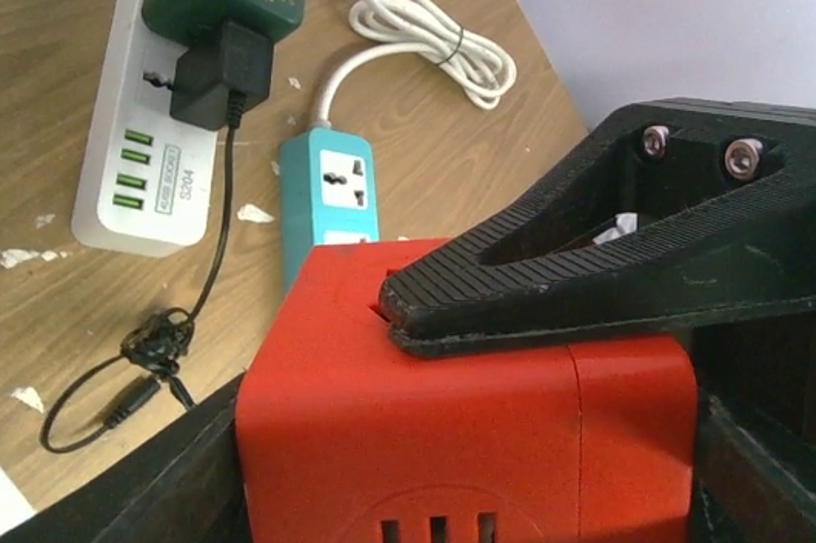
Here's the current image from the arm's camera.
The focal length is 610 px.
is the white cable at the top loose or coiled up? coiled and tied
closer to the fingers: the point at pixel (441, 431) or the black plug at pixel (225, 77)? The point at pixel (441, 431) is closer.
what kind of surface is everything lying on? A brown wood-grain surface with a few pale scraps scattered on it.
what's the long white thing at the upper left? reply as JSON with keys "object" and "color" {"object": "power strip with USB ports", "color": "white"}
